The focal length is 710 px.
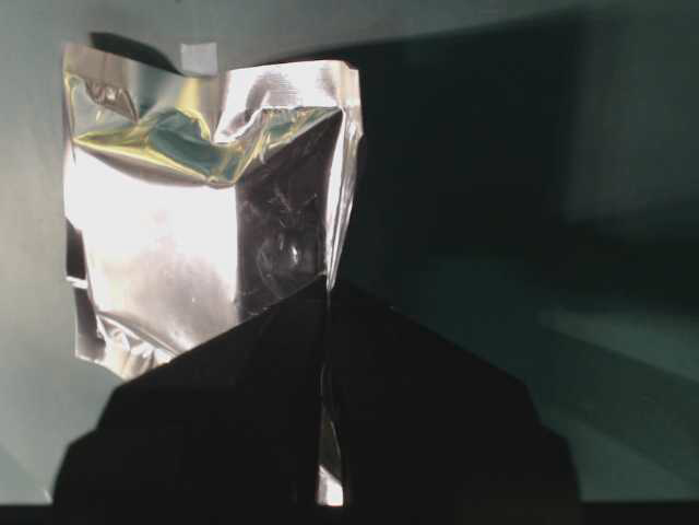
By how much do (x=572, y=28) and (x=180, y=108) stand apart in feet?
0.40

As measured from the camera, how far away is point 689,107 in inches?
4.39

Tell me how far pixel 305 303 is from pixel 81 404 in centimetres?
24.5

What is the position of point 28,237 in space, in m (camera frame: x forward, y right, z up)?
(0.333, -0.148, 0.017)

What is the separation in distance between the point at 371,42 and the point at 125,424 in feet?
0.34

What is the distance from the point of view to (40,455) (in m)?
0.40

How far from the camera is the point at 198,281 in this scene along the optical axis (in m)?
0.21

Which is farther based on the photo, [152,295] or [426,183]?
[152,295]

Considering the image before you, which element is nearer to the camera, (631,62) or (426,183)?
(631,62)

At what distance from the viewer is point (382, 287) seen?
0.561 ft

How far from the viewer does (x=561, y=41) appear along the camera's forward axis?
123 millimetres

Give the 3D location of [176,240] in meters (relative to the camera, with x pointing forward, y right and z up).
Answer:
(0.208, -0.049, 0.010)

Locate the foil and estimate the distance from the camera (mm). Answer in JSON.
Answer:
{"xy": [176, 219], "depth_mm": 205}

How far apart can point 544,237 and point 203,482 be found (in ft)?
0.28

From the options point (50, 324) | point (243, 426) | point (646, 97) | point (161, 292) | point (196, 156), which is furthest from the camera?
point (50, 324)

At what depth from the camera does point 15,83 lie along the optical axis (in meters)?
0.30

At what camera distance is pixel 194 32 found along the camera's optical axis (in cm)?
20.1

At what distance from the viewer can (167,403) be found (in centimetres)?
8.6
